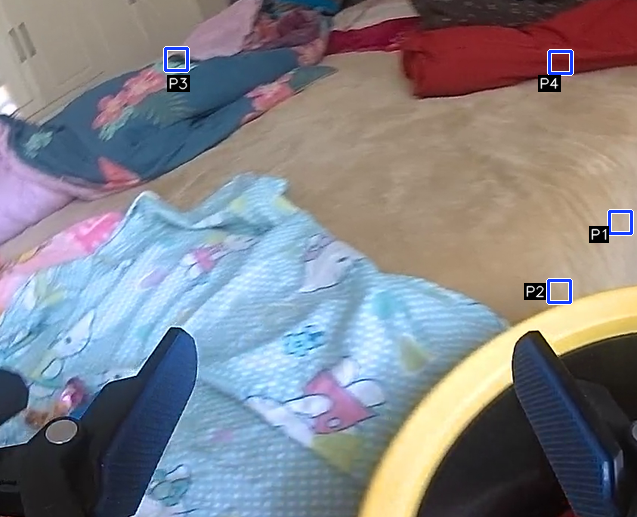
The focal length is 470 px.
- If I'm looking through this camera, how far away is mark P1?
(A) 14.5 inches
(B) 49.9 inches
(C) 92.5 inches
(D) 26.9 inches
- (A)
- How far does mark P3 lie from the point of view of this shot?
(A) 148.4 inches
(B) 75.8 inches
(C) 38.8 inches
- (C)
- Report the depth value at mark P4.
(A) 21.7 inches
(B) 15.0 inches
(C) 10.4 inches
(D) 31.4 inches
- (A)
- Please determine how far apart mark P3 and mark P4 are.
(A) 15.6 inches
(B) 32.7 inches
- (B)
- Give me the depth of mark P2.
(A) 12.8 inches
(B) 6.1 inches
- (A)
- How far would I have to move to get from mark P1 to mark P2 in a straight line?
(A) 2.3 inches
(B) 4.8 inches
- (B)
